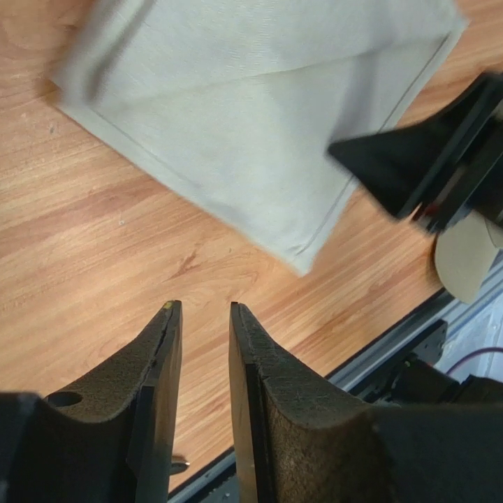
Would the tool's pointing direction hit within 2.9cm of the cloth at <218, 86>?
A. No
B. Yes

B

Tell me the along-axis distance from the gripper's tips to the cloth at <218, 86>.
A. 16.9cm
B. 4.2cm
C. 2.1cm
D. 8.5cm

A

